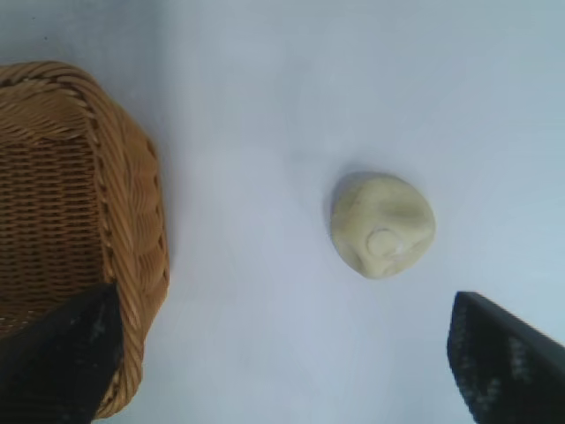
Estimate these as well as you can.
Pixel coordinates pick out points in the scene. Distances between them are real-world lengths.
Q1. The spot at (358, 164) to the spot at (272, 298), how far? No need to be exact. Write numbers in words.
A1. eleven centimetres

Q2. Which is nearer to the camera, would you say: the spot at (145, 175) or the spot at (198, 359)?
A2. the spot at (145, 175)

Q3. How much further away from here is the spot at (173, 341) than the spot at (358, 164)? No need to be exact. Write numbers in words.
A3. five centimetres

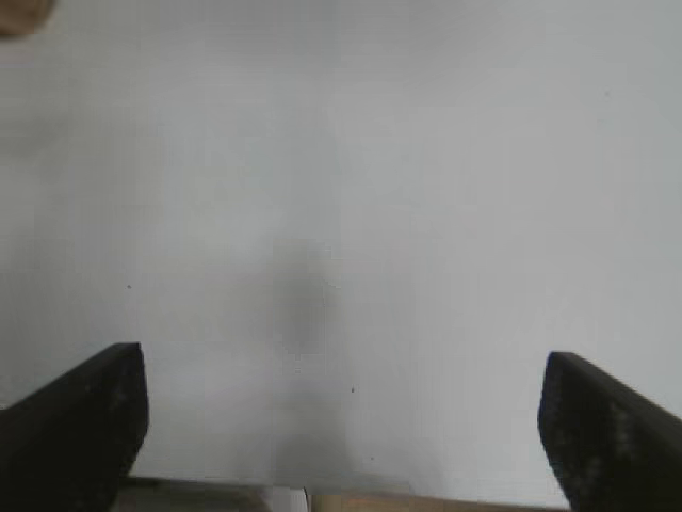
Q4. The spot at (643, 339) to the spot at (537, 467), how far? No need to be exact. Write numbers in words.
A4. eight centimetres

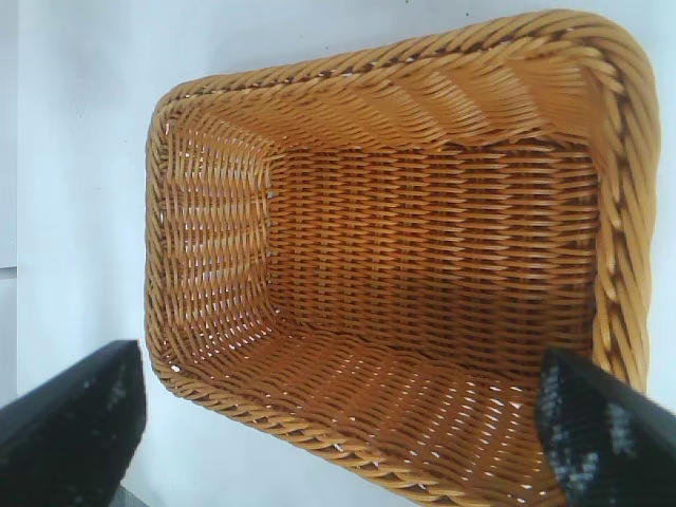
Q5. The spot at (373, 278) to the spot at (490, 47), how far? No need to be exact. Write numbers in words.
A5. seventeen centimetres

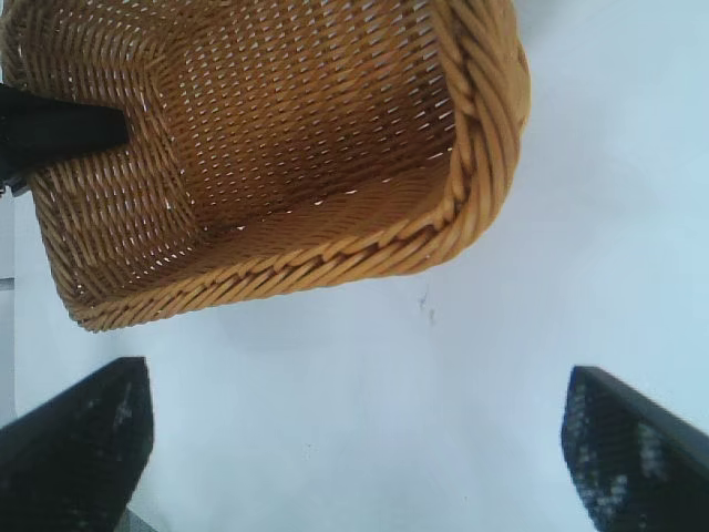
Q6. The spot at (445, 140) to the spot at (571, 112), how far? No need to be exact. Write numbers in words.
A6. six centimetres

